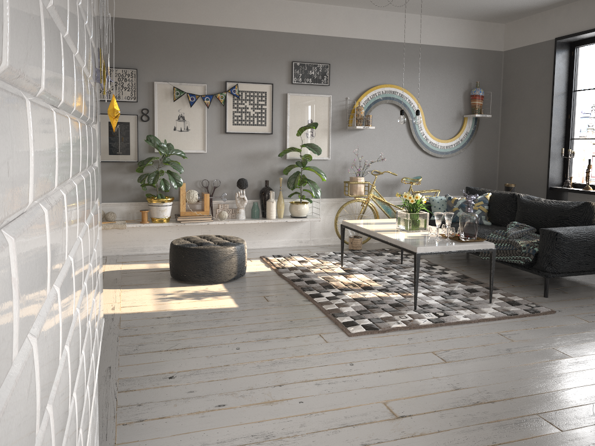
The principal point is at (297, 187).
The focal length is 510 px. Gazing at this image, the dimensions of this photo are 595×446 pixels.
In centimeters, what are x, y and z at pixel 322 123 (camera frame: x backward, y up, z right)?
(-642, 81, 31)

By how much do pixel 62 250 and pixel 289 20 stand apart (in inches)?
231

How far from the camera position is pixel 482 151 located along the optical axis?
23.7 feet

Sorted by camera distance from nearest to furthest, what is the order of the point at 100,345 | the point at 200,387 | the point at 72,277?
the point at 72,277 < the point at 100,345 < the point at 200,387

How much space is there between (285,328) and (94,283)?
2.31 metres

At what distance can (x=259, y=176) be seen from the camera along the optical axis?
625 cm

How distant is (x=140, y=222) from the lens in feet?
18.4

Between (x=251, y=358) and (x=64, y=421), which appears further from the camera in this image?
(x=251, y=358)

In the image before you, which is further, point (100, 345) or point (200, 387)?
point (200, 387)

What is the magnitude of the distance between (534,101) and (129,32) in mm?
5057

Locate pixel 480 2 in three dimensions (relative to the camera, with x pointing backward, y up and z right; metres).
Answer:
(-6.14, 2.21, 2.19)

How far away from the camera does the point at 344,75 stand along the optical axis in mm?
6485

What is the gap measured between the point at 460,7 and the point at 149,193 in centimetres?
439

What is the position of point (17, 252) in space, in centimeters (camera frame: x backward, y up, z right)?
(-43, -5, -24)

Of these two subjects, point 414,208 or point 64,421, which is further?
point 414,208

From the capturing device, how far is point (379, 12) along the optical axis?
258 inches

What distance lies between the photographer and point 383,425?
7.67 ft

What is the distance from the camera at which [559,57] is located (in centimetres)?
630

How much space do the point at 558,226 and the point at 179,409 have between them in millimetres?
3947

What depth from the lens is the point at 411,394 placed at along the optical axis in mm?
2636

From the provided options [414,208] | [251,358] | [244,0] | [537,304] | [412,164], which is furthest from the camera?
[412,164]

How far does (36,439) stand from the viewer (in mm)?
544

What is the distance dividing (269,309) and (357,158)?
3136mm
